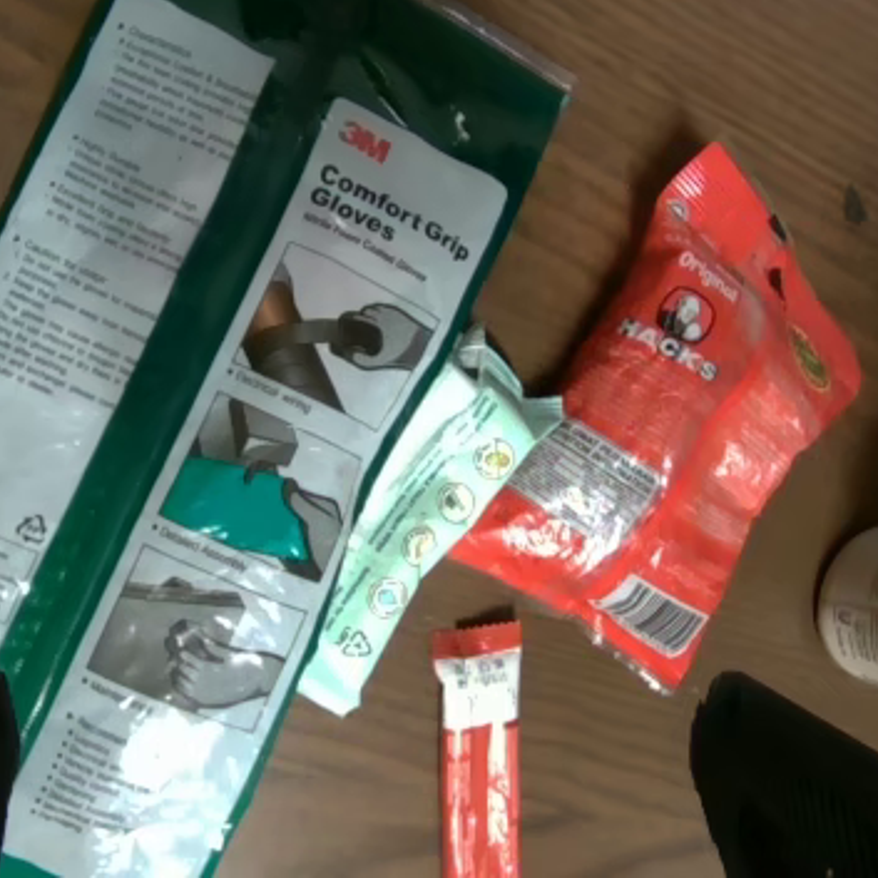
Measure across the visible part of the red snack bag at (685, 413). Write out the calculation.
Physical span ≈ 15.3 cm
Edges: (565, 611), (788, 246)
Span in the image = √((788 - 565)² + (611 - 246)²) = 428 px
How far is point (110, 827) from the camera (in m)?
0.230
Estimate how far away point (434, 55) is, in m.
0.246
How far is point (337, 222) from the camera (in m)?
0.233
